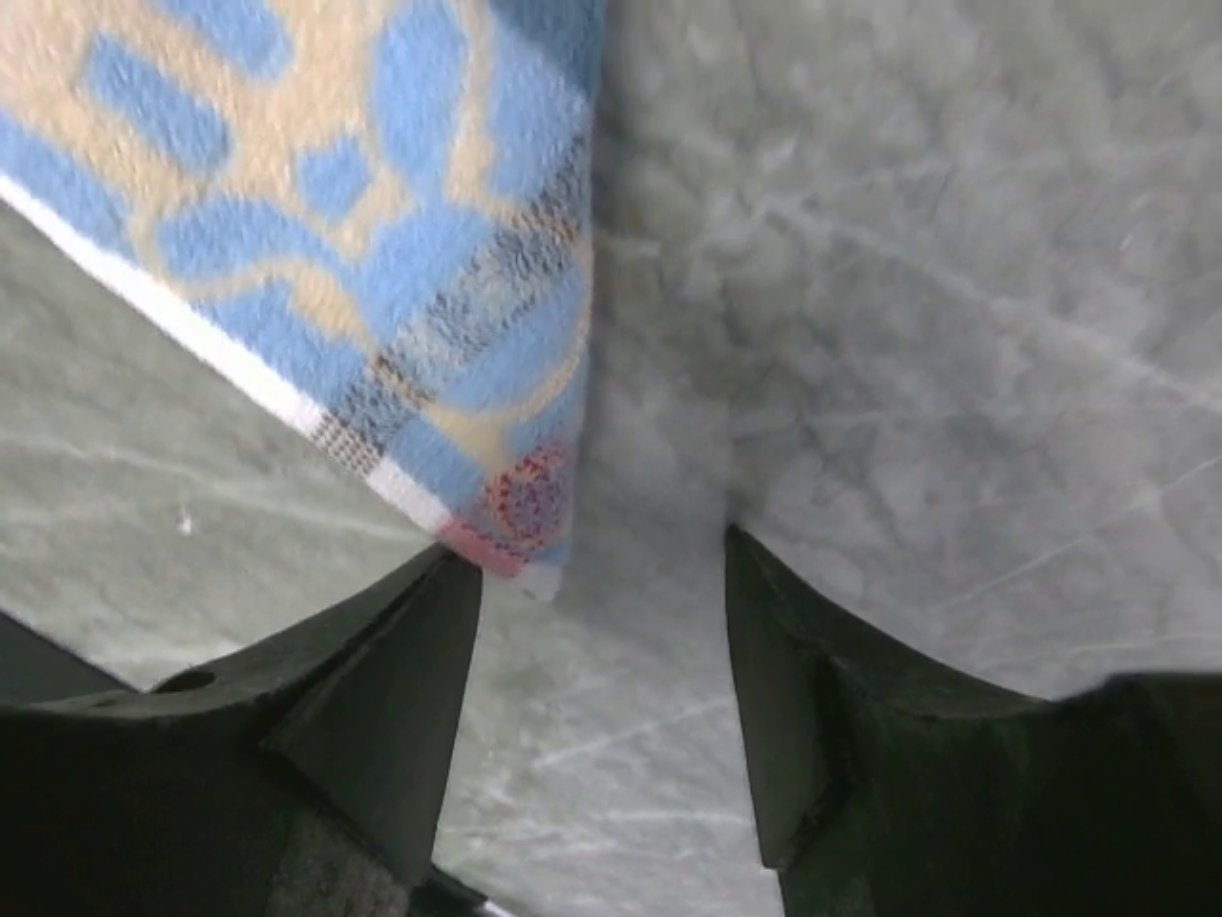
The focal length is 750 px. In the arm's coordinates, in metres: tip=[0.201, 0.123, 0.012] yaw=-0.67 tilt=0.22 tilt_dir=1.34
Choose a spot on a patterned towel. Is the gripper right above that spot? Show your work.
Patterned towel: pixel (333, 190)
Where the gripper would land: (600, 536)
Offset right in the image ≈ -0.034 m
Offset up in the image ≈ 0.073 m
Image right, in the arm's axes = (cos(yaw), sin(yaw)) = (cos(-0.67), sin(-0.67)) = (0.784, -0.621)
Image up, in the arm's axes = (-sin(yaw), cos(yaw)) = (0.621, 0.784)
Move = offset right * image right + offset up * image up = -0.034 * (0.784, -0.621) + 0.073 * (0.621, 0.784) = (0.019, 0.078) m
New position = tip + move = (0.201, 0.123) + (0.019, 0.078) = (0.220, 0.201) m
Length of the move = sqrt(0.019^2 + 0.078^2) = 0.080 m
Lined up (within 0.02 m)? 0.080 >= 0.02, so no
